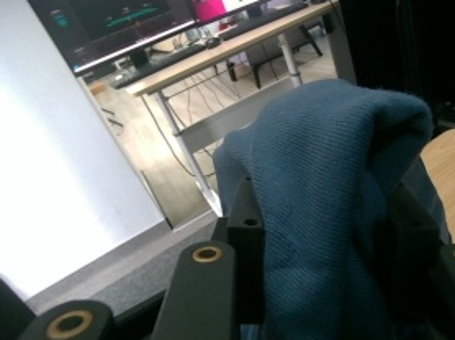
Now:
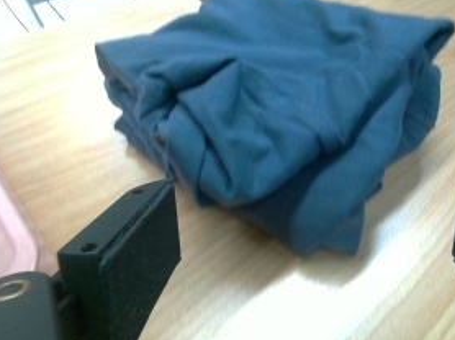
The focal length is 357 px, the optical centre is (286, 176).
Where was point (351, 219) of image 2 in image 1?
out of view
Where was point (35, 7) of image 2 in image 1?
[194, 155]
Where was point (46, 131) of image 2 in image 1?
out of view
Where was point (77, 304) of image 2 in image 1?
on the gripper
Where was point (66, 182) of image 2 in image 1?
out of view
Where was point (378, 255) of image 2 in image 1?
out of view
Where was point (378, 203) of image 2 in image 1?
out of view
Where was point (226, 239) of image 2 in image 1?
out of view
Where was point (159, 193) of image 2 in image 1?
on the gripper
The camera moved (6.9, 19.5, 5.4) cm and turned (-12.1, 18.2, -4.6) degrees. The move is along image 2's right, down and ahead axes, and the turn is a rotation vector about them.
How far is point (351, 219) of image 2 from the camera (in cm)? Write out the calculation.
In image 1: out of view, so can't triangulate
Depth ≈ 17.3 cm
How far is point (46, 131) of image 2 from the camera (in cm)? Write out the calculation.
In image 1: out of view, so can't triangulate
Depth ≈ 28.2 cm
